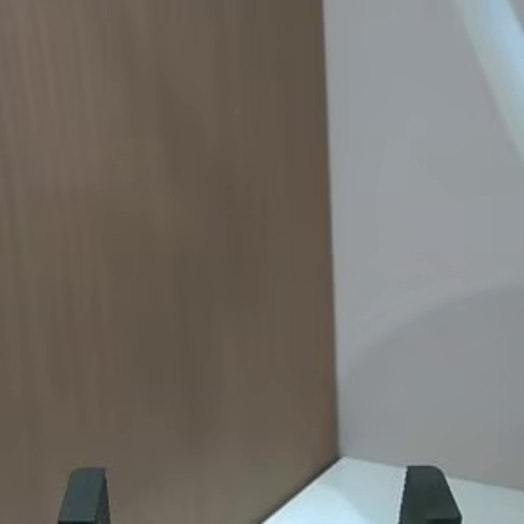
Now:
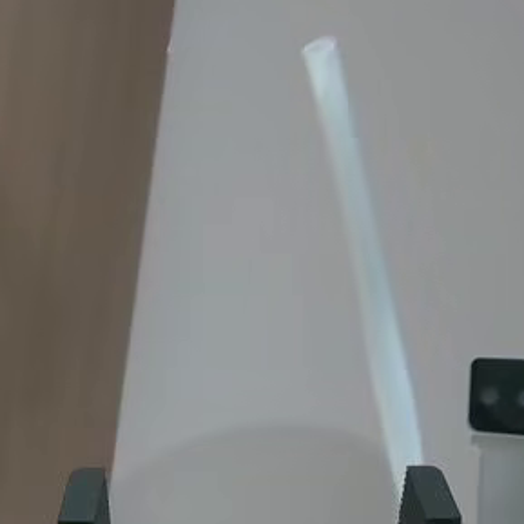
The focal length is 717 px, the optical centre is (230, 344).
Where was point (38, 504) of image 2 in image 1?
[261, 398]
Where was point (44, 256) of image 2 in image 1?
[218, 147]
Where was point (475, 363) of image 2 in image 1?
out of view
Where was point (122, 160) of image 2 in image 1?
[284, 27]
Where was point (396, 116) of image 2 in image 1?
out of view
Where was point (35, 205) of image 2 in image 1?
[197, 95]
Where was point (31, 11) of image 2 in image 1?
out of view
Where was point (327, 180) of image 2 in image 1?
out of view
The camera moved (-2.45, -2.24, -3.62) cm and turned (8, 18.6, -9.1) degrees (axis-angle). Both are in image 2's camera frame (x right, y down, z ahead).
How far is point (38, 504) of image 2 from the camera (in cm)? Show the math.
Match in image 1: (261, 398)
Lens distortion: small
Corrected for the turn = (261, 398) rotated by (-8, -18.6, 9.1) degrees = (3, 491)
Shift in x = 3 − 38 = -35 px
Pixels from centre = 3 − 230 = -227 px
Depth = (focal length × move right − pixels from centre × move ahead) / shift = (717 × (-2.45) − (-227) × (-3.62)) / (-35) = (-1756.65 − 821.74) / (-35) = -2578.39 / (-35) = 73.7 cm
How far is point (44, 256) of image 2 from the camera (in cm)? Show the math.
Match in image 1: (218, 147)
Lens distortion: small
Corrected for the turn = (218, 147) rotated by (-8, -18.6, 9.1) degrees = (5, 226)
Shift in x = 5 − 44 = -39 px
Pixels from centre = 5 − 230 = -225 px
Depth = (focal length × move right − pixels from centre × move ahead) / shift = (717 × (-2.45) − (-225) × (-3.62)) / (-39) = (-1756.65 − 814.5) / (-39) = -2571.15 / (-39) = 65.9 cm
